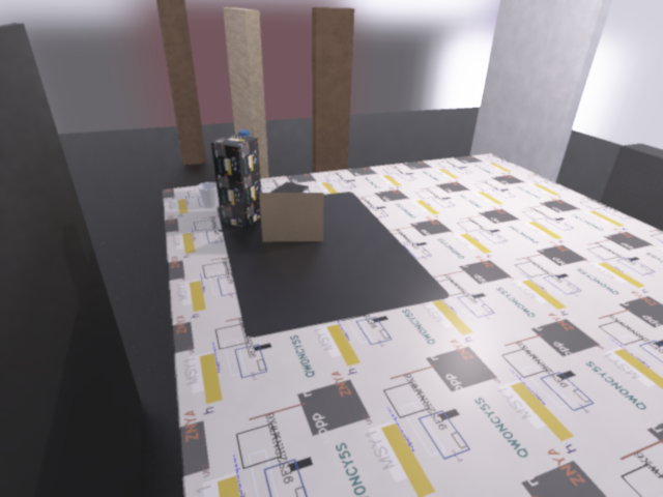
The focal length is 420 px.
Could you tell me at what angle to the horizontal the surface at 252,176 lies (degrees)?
90

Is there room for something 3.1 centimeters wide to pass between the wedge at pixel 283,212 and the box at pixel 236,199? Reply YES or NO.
NO

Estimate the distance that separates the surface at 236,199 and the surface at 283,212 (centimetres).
13.6

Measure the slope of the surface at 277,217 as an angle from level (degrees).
90

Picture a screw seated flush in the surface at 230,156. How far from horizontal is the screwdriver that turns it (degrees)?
0

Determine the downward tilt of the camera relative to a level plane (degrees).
30

